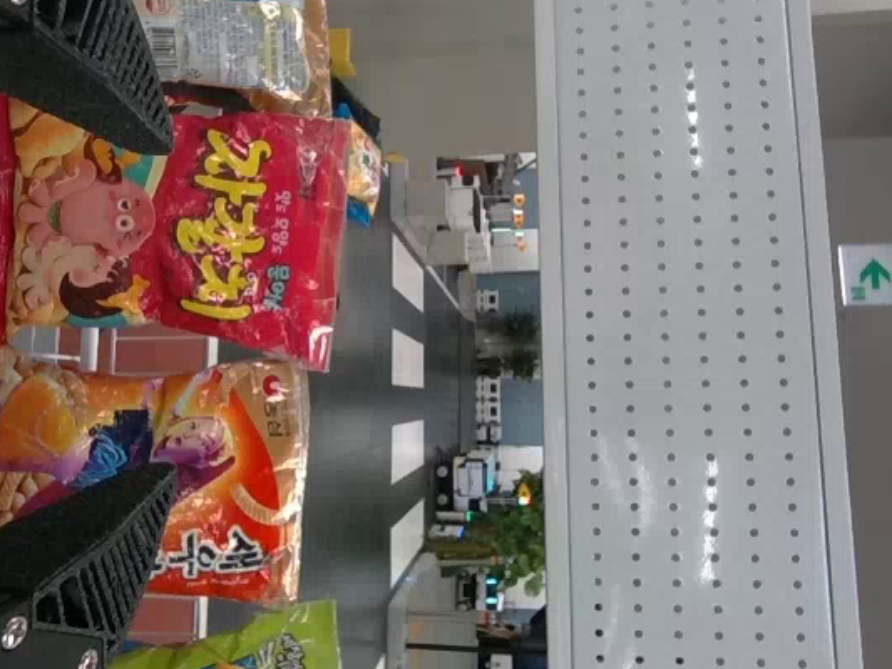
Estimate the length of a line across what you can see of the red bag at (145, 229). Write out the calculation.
Actual span ~ 20.4 cm
Endpoints: (14, 218), (338, 246)
Span in pixels = sqrt((338 - 14)**2 + (246 - 218)**2) = 325 px
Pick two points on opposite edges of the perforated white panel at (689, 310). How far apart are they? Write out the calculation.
Actual span ~ 19.2 cm
Endpoints: (542, 314), (833, 307)
Span in pixels = sqrt((833 - 542)**2 + (314 - 307)**2) = 291 px
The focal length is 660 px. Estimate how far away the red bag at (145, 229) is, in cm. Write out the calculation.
Distance from the camera = focal length * actual span / span in pixels = 660 * 20.4 / 325 = 41.4 cm
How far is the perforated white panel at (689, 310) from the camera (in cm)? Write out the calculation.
Distance from the camera = focal length * actual span / span in pixels = 660 * 19.2 / 291 = 43.5 cm
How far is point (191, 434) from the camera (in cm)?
41.4
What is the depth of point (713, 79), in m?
0.462
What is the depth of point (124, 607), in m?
0.129
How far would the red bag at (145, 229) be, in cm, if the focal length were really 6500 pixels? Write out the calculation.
Distance from the camera = focal length * actual span / span in pixels = 6500 * 20.4 / 325 = 408.0 cm
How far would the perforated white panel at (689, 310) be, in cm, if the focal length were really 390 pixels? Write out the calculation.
Distance from the camera = focal length * actual span / span in pixels = 390 * 19.2 / 291 = 25.7 cm
